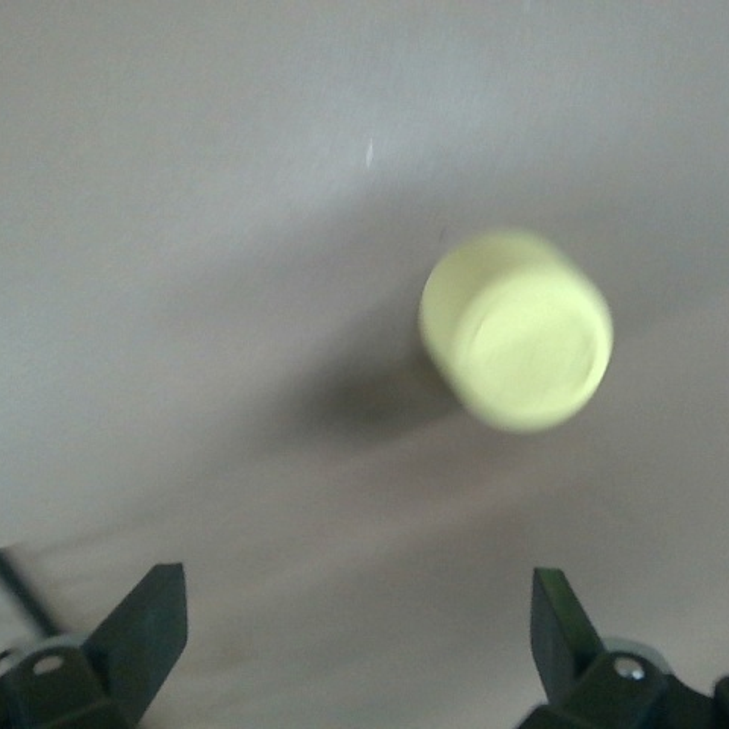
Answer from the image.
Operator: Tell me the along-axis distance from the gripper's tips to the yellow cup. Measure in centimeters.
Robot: 4.5 centimetres.
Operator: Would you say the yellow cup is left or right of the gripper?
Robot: Right.
